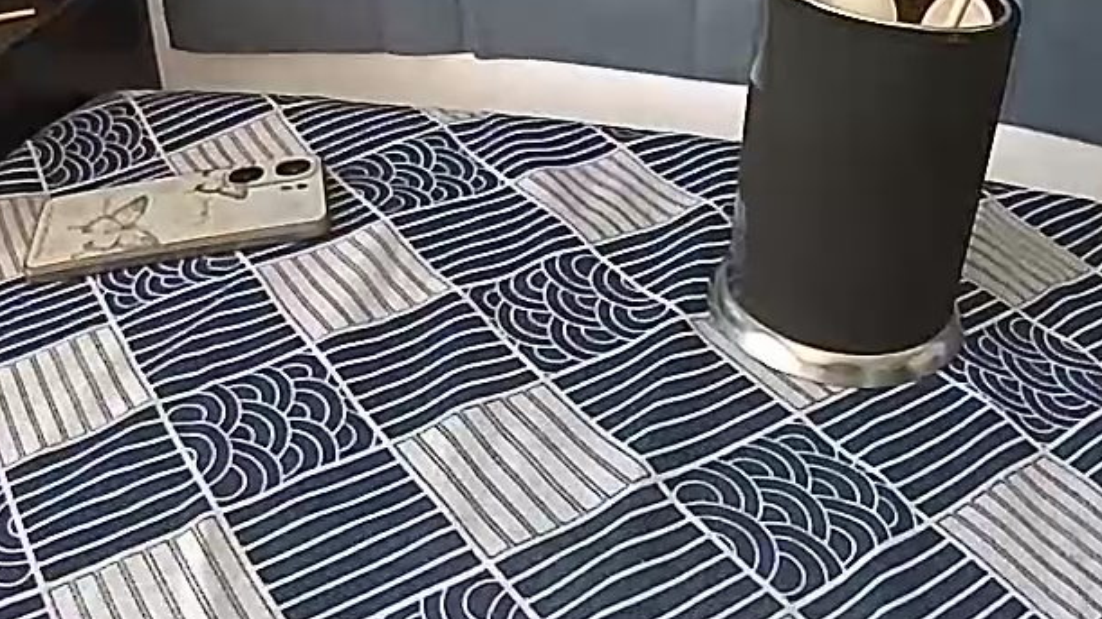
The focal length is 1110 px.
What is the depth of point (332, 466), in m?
0.416
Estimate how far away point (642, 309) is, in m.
0.499
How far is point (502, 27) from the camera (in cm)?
67.3
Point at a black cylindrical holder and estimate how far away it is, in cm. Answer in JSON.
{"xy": [870, 121], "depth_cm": 39.8}
